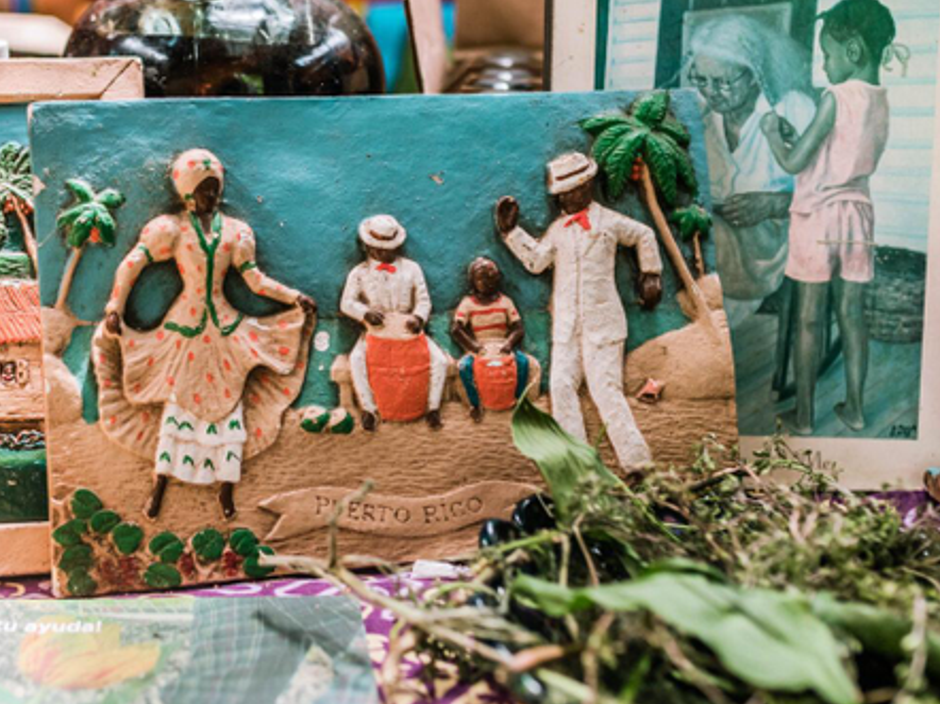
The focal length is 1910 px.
How long is it, the green leaf @ (726, 628)? No need to be exact.
Answer: 120 millimetres
